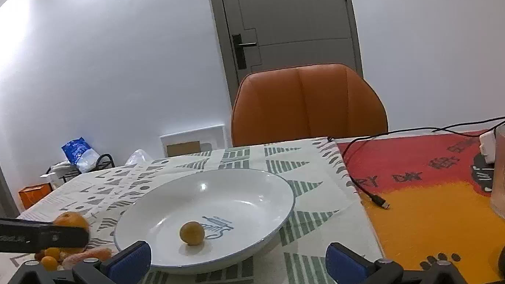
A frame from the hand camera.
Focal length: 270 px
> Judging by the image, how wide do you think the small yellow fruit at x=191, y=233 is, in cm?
~2.7 cm
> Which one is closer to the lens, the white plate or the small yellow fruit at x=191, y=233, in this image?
The small yellow fruit
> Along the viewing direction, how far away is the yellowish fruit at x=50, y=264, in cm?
~27.2 cm
